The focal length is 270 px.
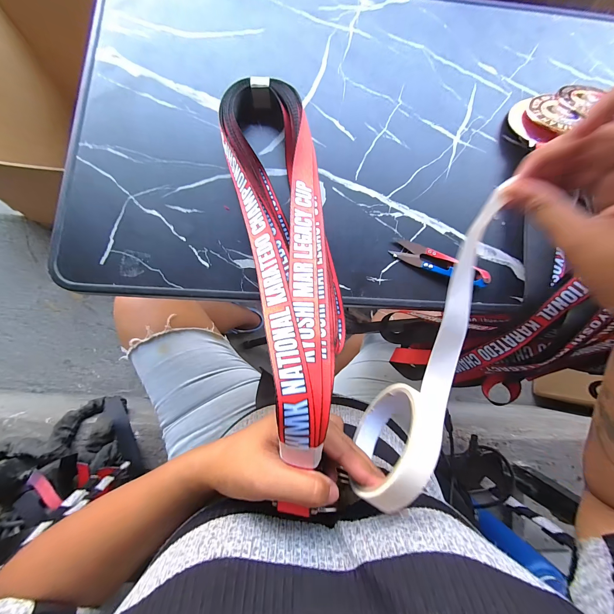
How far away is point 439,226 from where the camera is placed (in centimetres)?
29.3

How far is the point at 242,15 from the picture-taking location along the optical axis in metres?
0.315

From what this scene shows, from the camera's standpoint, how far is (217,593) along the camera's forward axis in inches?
6.02

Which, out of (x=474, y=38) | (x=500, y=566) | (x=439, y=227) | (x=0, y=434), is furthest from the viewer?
(x=0, y=434)

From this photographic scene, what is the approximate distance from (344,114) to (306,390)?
30.1cm

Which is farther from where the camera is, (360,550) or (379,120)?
(379,120)

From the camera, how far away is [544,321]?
28.2 centimetres

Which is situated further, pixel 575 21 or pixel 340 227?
pixel 575 21

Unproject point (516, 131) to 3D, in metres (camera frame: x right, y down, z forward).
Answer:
(0.242, -0.203, 0.315)

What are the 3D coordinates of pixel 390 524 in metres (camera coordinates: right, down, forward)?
(0.057, 0.149, 0.187)

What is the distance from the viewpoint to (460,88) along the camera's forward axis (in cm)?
32.4

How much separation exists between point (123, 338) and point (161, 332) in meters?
0.074

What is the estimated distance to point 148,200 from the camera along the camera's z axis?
274mm

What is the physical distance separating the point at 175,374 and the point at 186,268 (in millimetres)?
249

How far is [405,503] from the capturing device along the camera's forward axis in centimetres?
17.4

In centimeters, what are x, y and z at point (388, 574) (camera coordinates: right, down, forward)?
(4.8, 15.8, 16.1)

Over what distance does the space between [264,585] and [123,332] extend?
1.412 feet

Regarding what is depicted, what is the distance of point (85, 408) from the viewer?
1.844 ft

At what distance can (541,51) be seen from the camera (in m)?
0.344

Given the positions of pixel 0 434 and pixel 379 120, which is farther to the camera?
pixel 0 434

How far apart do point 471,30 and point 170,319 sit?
580mm

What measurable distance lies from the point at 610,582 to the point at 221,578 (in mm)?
262

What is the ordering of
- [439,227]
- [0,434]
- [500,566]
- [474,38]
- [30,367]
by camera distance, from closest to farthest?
[500,566] < [439,227] < [474,38] < [0,434] < [30,367]
